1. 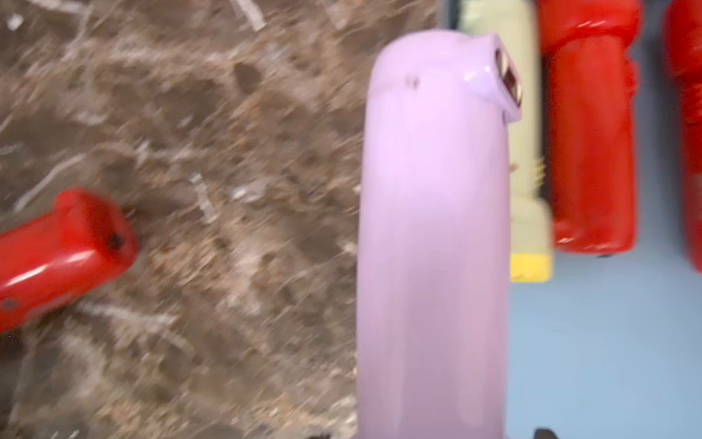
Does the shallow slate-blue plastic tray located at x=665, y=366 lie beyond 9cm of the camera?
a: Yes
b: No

a: Yes

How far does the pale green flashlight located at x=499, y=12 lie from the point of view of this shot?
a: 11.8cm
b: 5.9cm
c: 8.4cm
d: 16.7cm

d: 16.7cm

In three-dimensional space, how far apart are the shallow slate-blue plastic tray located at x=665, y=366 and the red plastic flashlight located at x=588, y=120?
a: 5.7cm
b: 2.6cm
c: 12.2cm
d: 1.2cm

c: 12.2cm

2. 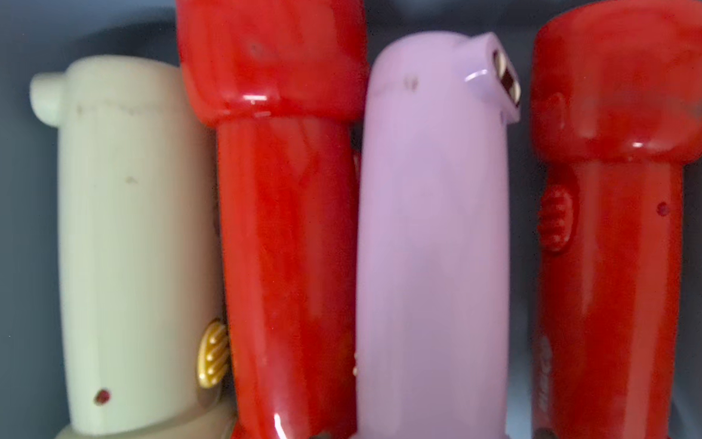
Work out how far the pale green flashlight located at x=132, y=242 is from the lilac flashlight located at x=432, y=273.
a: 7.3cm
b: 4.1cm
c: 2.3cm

a: 7.3cm

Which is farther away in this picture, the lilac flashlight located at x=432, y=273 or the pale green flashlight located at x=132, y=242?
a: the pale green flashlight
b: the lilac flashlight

a: the pale green flashlight

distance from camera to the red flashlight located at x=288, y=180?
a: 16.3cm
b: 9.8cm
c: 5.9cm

b: 9.8cm

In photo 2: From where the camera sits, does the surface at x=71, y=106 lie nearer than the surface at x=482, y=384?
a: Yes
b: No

b: No

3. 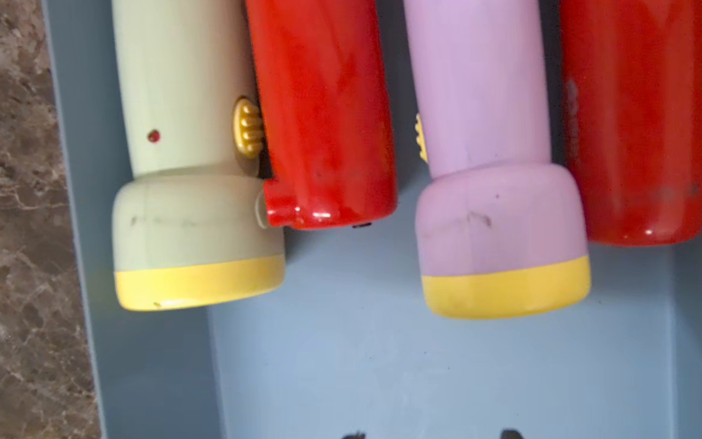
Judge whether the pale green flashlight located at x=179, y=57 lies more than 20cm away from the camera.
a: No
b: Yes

a: No

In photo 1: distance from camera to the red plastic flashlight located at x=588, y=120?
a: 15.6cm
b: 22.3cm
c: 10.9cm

a: 15.6cm

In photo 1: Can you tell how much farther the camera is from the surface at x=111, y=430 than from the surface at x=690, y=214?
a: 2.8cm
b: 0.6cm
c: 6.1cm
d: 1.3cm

c: 6.1cm

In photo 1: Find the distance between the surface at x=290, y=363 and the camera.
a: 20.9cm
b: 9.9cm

a: 20.9cm

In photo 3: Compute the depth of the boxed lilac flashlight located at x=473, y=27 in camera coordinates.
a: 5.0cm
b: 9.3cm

b: 9.3cm

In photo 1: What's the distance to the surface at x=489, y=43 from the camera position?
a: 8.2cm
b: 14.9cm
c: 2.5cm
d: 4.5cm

a: 8.2cm

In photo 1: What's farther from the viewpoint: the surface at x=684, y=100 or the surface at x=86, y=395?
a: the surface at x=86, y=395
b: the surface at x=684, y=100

a: the surface at x=86, y=395

